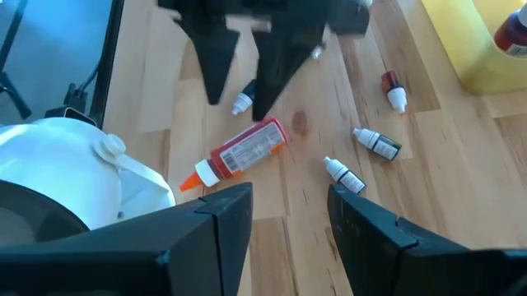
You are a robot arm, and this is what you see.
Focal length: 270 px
Operator: Measuring how far the orange bottle at <262, 139> is from the white-capped bottle at <342, 175>, with the tape's end hooked on the orange bottle at <262, 139>, which way does the tape run across the photo: left or right?
Robot: right
Operator: Sweeping upward from the bottom border of the picture, would the small red bottle at <511, 34> be reached before the white-capped bottle at <342, 175>?
Robot: no
Operator: Which way, right or left, would the white-capped bottle at <342, 175> travel in the picture if someone kicked it straight at the small red bottle at <511, 34>?
Robot: right
Operator: Hooking the small red bottle at <511, 34> and towing it leftward across the picture would take it which way, toward the centre or away from the centre?
Robot: toward the centre
